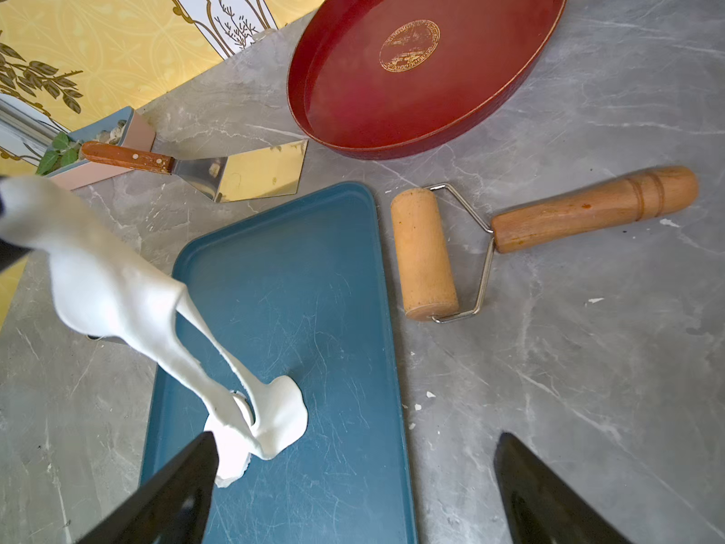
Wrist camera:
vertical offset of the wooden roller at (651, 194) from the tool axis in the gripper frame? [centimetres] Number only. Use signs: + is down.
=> -4.4
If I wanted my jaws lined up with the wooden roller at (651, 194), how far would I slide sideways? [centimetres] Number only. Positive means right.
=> 18.6
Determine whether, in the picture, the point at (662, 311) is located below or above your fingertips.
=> above
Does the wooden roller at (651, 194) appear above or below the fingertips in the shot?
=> above
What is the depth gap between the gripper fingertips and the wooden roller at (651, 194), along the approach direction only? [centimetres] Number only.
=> 13.0
